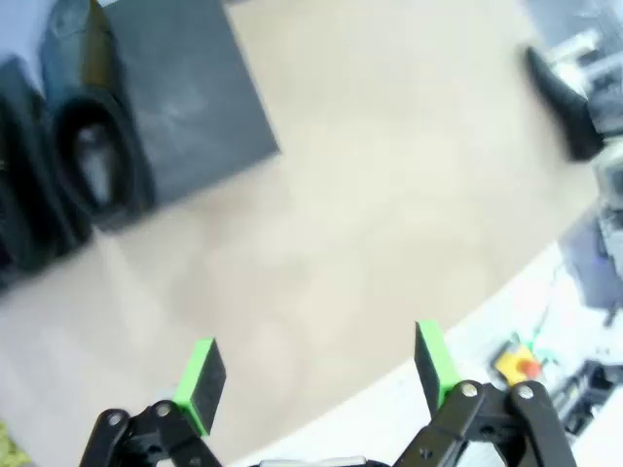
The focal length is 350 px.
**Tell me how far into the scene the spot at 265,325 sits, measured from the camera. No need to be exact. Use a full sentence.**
The depth of the spot at 265,325 is 43 cm.

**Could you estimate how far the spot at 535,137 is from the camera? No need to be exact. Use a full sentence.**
From the viewpoint of this photo, the spot at 535,137 is 56 cm away.

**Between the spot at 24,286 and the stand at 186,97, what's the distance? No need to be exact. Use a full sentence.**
The estimated distance from the stand at 186,97 to the spot at 24,286 is 32 cm.

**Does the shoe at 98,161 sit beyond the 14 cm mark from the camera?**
yes

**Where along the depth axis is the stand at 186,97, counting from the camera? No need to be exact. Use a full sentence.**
The z-distance from the camera to the stand at 186,97 is 33 cm.

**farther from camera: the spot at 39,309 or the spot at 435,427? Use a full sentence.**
Of the spot at 39,309 and the spot at 435,427, the one sitting further away is the spot at 39,309.

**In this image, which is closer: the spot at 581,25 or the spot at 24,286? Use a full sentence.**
Out of the spot at 581,25 and the spot at 24,286, closest to the camera is the spot at 24,286.

